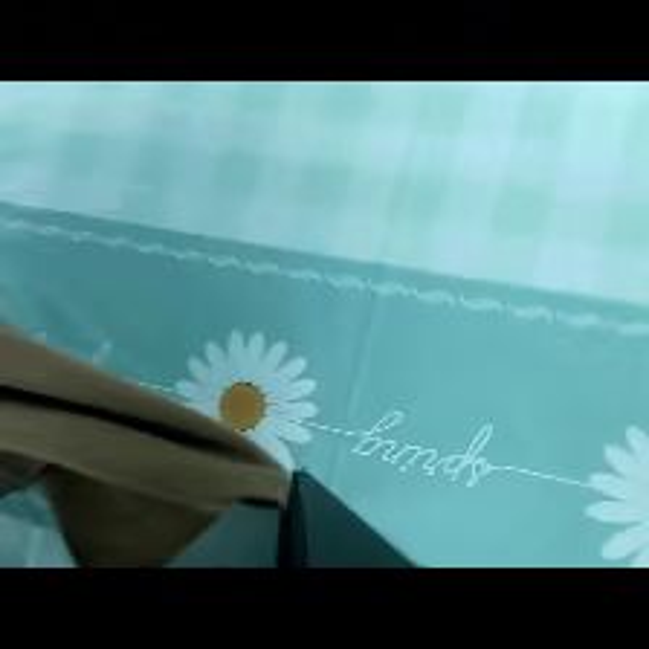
Prompt: How far does the camera sit from the point at (294, 450)? I need it in metres. Return JSON.
Response: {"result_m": 0.527}

Prompt: What's the 3D distance the point at (467, 346) to the point at (502, 404)? I need it in metres. Return JSON.
Response: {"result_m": 0.051}

Prompt: Depth estimate for the point at (580, 438), please. I need it in metres. Return JSON.
Response: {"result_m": 0.477}

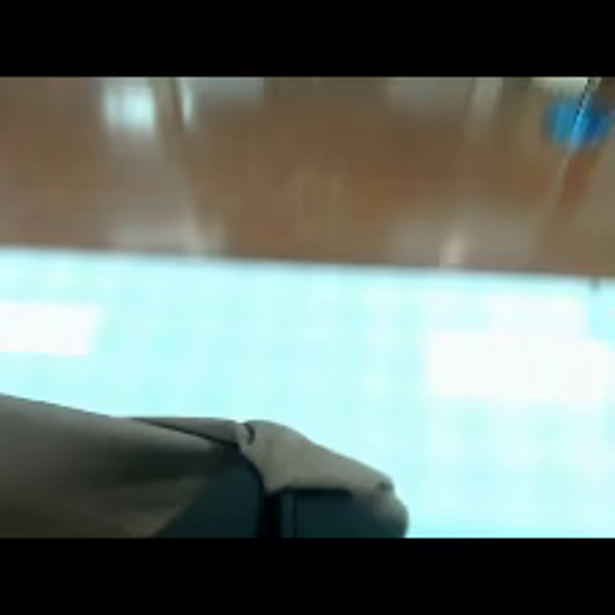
Prompt: How far does the camera sit from the point at (613, 421)? I need it in metres. Return JSON.
Response: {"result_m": 0.630}

Prompt: What's the 3D distance the point at (613, 421) to the point at (517, 484)? I need it in metres. Return JSON.
Response: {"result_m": 0.126}

Prompt: Depth estimate for the point at (517, 484), please. I need it in metres. Return JSON.
Response: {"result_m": 0.598}

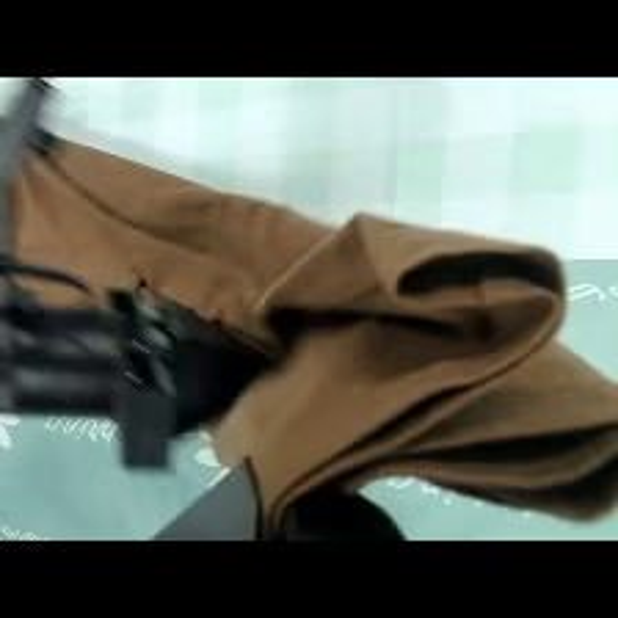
Prompt: How far does the camera sit from the point at (213, 133)? I need it in metres. Return JSON.
Response: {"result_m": 0.488}

Prompt: What's the 3D distance the point at (531, 191) to the point at (509, 191)? I need it in metres. Return JSON.
Response: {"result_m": 0.013}

Prompt: Depth estimate for the point at (531, 191), please. I need it in metres. Return JSON.
Response: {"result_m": 0.389}

